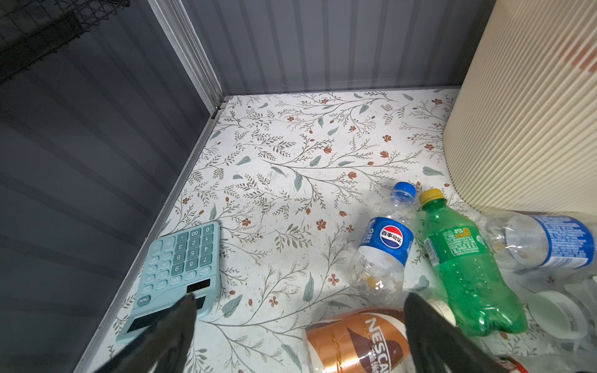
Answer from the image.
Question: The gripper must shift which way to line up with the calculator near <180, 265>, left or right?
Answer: Left

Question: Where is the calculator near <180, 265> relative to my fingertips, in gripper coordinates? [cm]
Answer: Left 17.2 centimeters, down 14.9 centimeters and forward 17.0 centimeters

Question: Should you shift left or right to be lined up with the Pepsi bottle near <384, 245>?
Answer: Right

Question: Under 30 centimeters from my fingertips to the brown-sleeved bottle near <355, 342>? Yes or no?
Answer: Yes

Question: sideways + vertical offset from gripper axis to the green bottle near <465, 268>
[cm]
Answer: Right 18.1 centimeters and down 8.7 centimeters

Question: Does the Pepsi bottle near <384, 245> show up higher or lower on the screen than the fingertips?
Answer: Higher

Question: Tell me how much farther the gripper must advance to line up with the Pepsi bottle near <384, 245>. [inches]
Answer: 5.1 inches

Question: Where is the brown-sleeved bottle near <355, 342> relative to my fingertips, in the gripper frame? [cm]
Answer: Right 5.7 centimeters, down 12.9 centimeters and forward 5.6 centimeters

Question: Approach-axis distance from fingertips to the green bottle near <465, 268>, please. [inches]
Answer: 4.0 inches

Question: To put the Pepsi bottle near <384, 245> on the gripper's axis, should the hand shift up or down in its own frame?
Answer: Down

